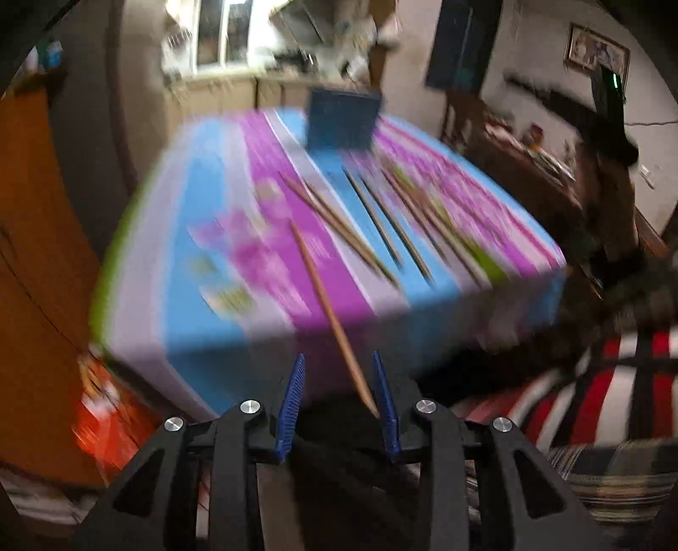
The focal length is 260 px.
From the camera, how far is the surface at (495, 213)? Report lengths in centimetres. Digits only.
43.3

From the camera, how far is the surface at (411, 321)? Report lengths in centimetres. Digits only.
26.7

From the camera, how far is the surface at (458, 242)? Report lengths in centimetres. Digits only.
33.5

